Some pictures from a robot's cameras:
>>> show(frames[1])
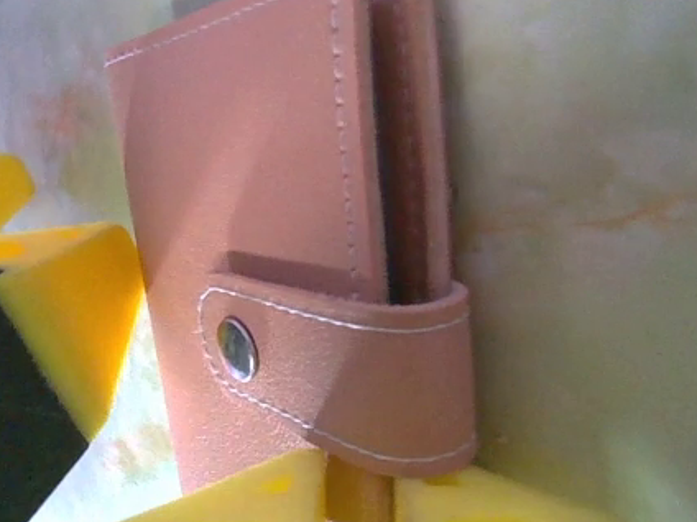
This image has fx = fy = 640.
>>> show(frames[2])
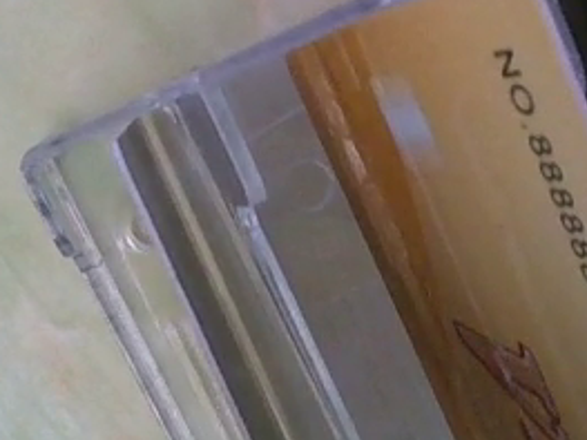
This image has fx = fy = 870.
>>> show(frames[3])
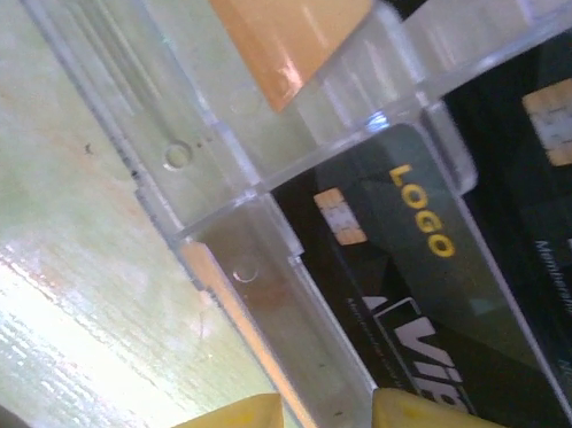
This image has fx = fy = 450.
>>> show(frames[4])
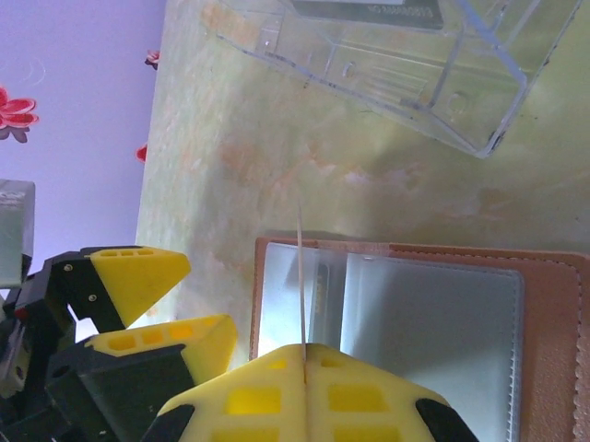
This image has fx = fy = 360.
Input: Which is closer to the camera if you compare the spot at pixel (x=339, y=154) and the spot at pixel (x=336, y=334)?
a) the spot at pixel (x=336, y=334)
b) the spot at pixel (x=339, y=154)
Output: a
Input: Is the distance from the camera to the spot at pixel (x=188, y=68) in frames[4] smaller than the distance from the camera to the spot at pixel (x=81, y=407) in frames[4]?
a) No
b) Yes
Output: a
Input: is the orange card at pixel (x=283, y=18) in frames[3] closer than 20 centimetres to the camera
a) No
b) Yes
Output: b
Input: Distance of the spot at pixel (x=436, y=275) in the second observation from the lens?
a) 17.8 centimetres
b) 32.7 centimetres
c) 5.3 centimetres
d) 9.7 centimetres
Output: d
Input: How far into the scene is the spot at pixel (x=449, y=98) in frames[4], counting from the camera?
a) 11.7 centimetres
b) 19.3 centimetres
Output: a
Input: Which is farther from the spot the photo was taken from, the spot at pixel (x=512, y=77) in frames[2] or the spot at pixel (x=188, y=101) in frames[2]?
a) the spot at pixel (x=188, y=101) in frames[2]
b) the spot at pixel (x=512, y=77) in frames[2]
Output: a
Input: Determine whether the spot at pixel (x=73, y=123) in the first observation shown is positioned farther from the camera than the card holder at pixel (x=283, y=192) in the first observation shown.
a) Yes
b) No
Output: a
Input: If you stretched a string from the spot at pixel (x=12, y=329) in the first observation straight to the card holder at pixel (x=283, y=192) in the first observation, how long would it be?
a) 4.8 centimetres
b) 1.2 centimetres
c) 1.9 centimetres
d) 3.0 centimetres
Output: a
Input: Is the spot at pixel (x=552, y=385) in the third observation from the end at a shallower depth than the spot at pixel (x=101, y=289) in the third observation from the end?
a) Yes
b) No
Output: a
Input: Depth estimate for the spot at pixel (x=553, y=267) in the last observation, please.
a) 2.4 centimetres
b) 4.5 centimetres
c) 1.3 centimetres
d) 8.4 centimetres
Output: d
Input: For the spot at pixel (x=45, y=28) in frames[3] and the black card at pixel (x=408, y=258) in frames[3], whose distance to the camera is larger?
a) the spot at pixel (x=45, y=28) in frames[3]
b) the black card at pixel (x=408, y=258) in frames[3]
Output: a
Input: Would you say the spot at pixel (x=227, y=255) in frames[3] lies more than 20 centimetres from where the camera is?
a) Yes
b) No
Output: b
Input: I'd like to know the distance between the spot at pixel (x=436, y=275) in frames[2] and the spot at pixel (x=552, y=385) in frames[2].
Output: 1.8 centimetres
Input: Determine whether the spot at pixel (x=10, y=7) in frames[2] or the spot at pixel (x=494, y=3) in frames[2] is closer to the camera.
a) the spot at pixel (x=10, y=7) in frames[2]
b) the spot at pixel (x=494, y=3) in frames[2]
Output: b
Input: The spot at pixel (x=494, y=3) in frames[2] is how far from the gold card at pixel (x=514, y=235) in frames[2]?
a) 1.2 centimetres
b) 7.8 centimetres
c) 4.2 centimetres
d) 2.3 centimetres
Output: d
